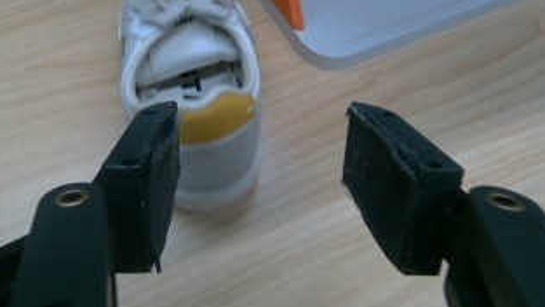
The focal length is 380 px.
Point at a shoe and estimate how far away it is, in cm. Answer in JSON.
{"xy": [188, 61], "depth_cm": 16.8}
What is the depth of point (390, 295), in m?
0.168
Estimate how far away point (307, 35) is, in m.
0.237
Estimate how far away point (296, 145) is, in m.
0.208
